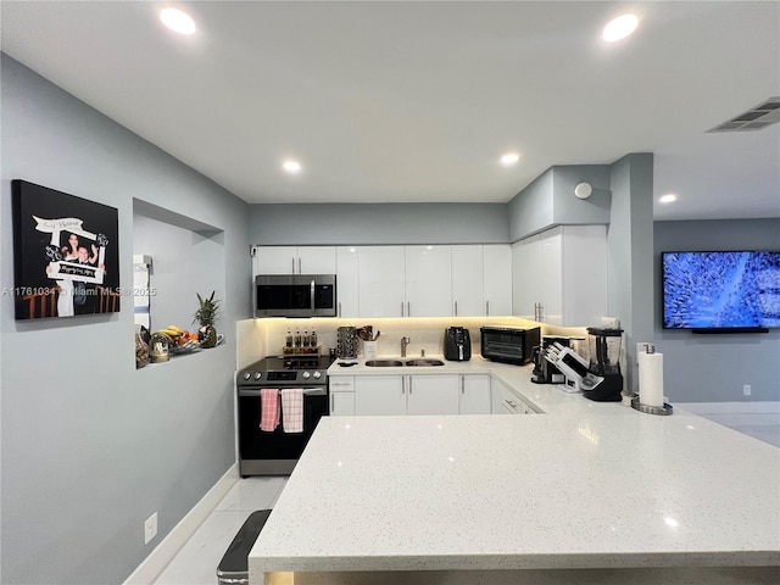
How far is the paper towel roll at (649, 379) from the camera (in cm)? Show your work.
Edge pixels: (650, 353), (651, 406)
Real size ≈ 29.9 cm
Apparent size = √((651 - 650)² + (406 - 353)²) = 53 px
Focal length ≈ 340 px
Depth = focal length × real size / apparent size = 340 × 29.9 / 53 = 191.8 cm
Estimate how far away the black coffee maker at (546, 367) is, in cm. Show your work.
Edge pixels: (550, 335), (550, 384)
Real size ≈ 37.1 cm
Apparent size = 384 - 335 = 49 px
Depth = focal length × real size / apparent size = 340 × 37.1 / 49 = 257.4 cm
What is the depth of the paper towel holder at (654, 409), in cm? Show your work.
Edge pixels: (630, 402), (673, 411)
Real size ≈ 24.4 cm
Apparent size = √((673 - 630)² + (411 - 402)²) = 44 px
Depth = focal length × real size / apparent size = 340 × 24.4 / 44 = 188.5 cm
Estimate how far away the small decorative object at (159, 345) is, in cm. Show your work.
Edge pixels: (159, 332), (159, 362)
Real size ≈ 19.7 cm
Apparent size = 362 - 332 = 30 px
Depth = focal length × real size / apparent size = 340 × 19.7 / 30 = 223.3 cm
